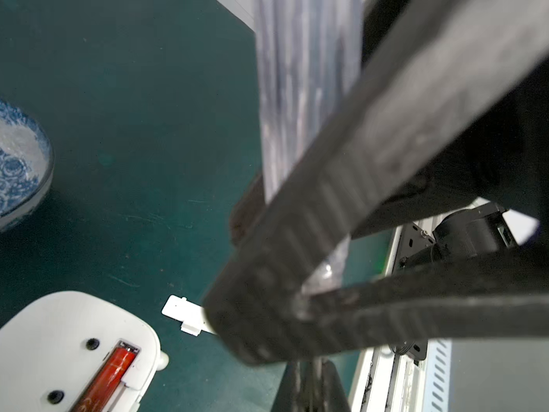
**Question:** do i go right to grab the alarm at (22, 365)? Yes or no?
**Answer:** No.

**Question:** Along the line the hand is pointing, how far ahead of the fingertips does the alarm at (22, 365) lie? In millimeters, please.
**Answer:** Around 43 millimeters.

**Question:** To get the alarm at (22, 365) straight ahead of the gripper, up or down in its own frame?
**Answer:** Down.

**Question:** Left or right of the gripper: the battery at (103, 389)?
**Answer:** Left.

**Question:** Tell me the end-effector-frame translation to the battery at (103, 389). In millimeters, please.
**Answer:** 134 millimeters left, 75 millimeters down and 44 millimeters forward.

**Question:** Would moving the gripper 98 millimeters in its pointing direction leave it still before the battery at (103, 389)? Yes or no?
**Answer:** No.

